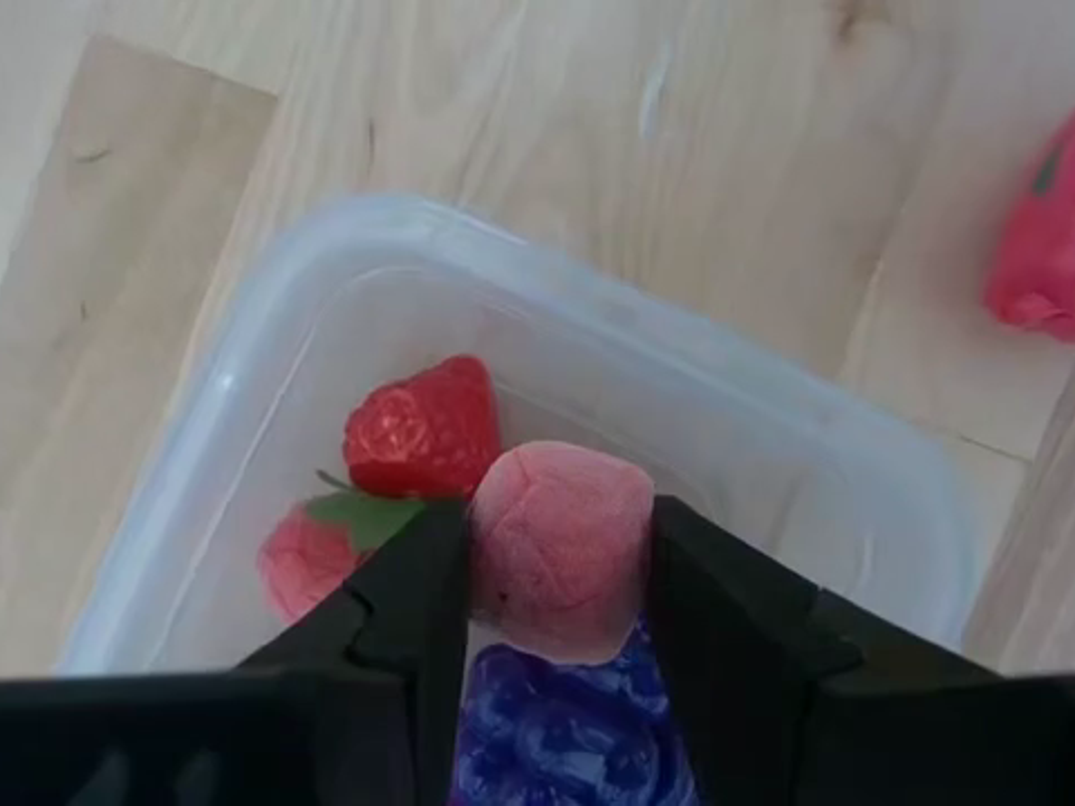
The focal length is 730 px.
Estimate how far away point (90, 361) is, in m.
0.17
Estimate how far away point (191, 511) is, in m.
0.17
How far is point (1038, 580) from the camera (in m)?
0.16
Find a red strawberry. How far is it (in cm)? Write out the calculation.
Position in the image: (422, 428)
Opposite edges: (346, 442), (495, 421)
Span in the image = √((495 - 346)² + (442 - 421)²) = 150 px
Physical span ≈ 2.9 cm
Depth = focal length × physical span / span in the image = 730 × 2.9 / 150 = 14.1 cm
